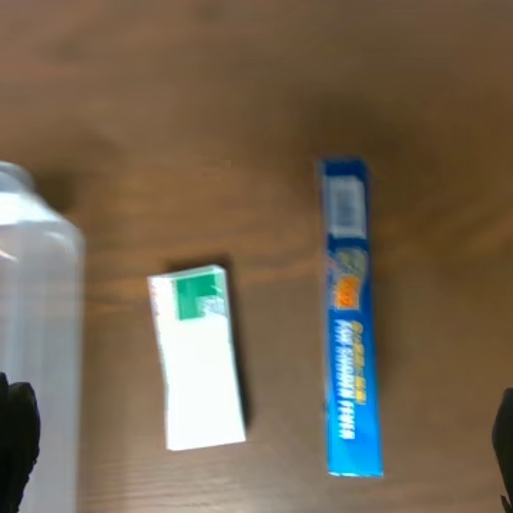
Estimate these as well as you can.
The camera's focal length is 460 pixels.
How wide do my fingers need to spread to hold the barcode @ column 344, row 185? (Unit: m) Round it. 0.02 m.
